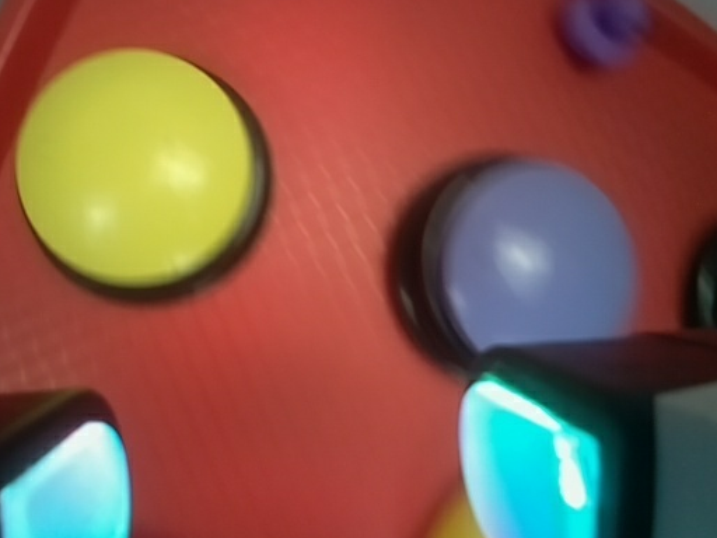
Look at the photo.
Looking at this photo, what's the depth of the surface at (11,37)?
That's 13.5 cm.

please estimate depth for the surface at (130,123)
The depth is 12.5 cm.

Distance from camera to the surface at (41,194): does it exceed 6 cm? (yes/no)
Yes

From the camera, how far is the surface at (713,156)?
22.3 cm or so.

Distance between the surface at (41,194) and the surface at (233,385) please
Just about 9.0 cm.

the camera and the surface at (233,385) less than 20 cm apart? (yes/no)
Yes

